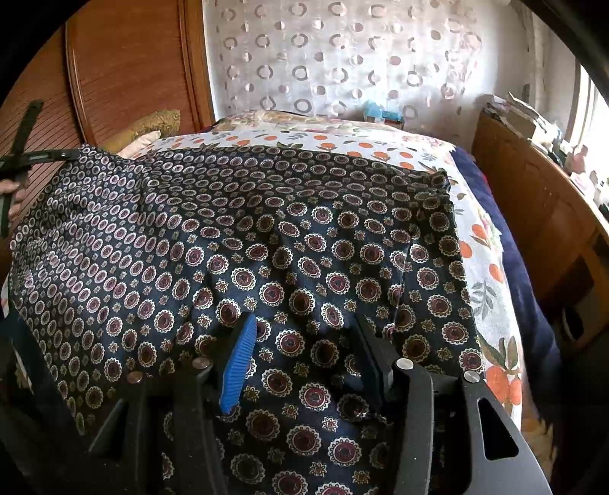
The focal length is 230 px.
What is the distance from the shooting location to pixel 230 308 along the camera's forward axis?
0.409ft

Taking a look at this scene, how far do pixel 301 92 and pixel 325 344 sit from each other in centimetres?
208.0

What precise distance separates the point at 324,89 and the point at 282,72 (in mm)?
378

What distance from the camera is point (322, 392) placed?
0.099 m

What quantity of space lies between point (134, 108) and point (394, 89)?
174.6 centimetres

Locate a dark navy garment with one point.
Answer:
(267,244)

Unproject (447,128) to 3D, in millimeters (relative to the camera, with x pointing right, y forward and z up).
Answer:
(1169, 1458, 1078)

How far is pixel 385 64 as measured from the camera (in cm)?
125.5

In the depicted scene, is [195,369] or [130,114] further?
[130,114]

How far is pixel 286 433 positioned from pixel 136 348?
9.8 cm

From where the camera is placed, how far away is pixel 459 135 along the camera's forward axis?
1450 mm

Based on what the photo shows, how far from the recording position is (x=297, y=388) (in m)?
0.100

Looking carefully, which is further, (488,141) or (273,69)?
(273,69)

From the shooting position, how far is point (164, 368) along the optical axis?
0.339 ft

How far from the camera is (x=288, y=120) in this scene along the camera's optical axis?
123.1cm

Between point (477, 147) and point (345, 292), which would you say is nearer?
point (345, 292)

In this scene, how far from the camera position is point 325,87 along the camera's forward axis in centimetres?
154.1

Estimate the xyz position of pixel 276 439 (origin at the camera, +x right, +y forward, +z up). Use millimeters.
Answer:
(-12, 82, -77)
